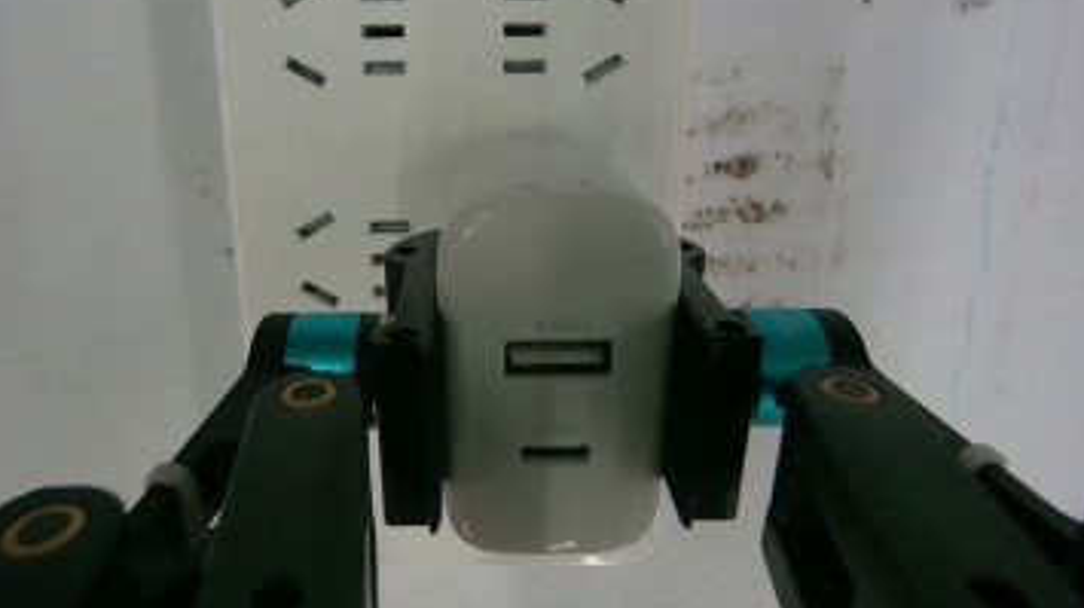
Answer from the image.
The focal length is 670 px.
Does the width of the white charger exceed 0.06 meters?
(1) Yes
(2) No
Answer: (2) No
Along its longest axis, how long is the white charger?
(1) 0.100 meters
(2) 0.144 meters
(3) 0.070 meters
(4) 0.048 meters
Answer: (3) 0.070 meters
